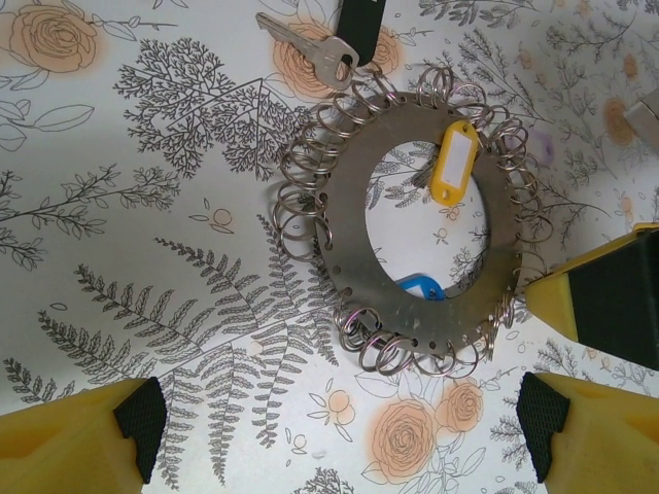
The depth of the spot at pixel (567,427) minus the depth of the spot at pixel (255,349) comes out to -9.7 centimetres.
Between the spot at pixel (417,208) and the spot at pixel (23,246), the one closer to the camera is the spot at pixel (23,246).
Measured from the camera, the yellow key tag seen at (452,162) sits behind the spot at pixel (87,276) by 7.5 centimetres.
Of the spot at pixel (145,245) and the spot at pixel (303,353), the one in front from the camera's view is the spot at pixel (145,245).
